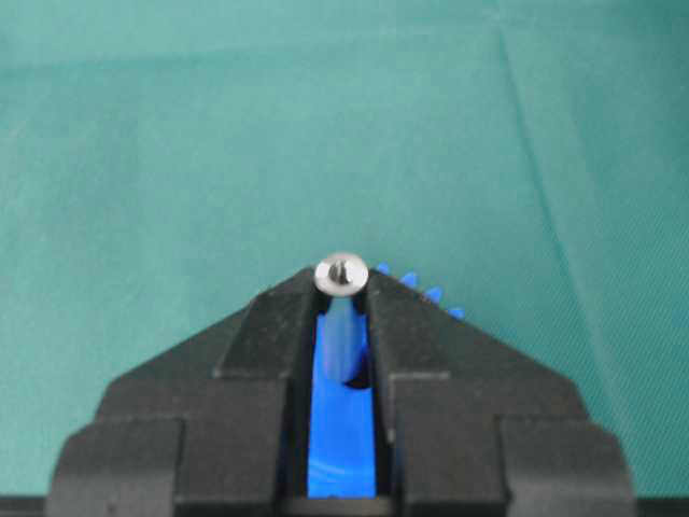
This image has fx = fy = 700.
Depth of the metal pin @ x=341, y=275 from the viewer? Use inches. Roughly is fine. 6 inches.
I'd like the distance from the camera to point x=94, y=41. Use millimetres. 304 millimetres.
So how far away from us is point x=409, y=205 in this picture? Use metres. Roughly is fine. 0.27 metres.
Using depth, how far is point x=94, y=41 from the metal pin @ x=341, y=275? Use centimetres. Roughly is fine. 22 centimetres.
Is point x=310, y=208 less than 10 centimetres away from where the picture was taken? No.
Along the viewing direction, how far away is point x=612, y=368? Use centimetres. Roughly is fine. 24 centimetres.
